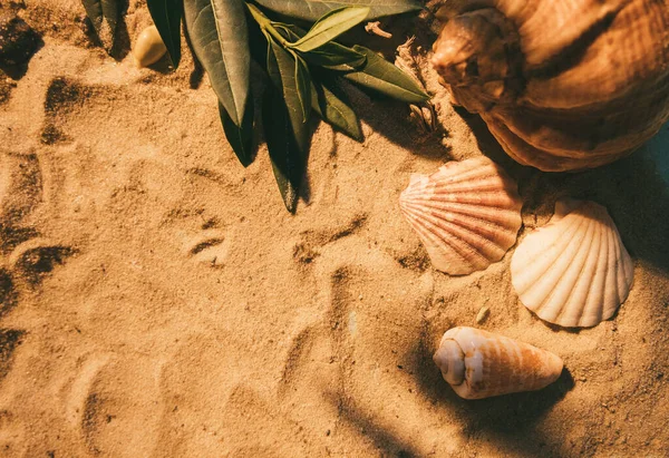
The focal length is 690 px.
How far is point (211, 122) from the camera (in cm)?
24.2
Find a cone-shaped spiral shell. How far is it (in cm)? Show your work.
Location: (493, 363)
Edge pixels: (433, 357), (561, 372)
Size in the image = √((561 − 433)² + (372 − 357)²) = 129 px
True size ≈ 4.4 cm
Distance = focal length × true size ÷ size in the image = 690 × 4.4 ÷ 129 = 23.5 cm
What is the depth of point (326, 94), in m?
0.239
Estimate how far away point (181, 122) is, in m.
0.242
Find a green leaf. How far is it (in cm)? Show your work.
Location: (283, 148)
Edge pixels: (270, 88), (294, 211)
Size in the image = √((294 − 270)² + (211 − 88)²) = 125 px
True size ≈ 4.3 cm
Distance = focal length × true size ÷ size in the image = 690 × 4.3 ÷ 125 = 23.7 cm
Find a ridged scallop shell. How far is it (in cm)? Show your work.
Location: (573, 266)
Edge pixels: (553, 322), (595, 204)
Size in the image = √((595 − 553)² + (322 − 204)²) = 125 px
True size ≈ 4.3 cm
Distance = focal length × true size ÷ size in the image = 690 × 4.3 ÷ 125 = 23.7 cm
